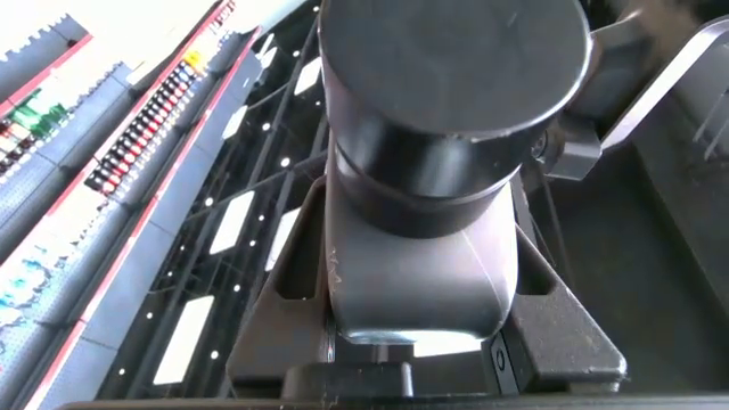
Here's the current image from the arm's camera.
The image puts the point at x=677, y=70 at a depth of 19 centimeters.
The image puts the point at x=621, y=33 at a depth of 20 centimeters.
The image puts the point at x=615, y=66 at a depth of 20 centimeters.
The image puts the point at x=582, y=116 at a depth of 22 centimeters.
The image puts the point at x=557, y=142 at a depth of 21 centimeters.
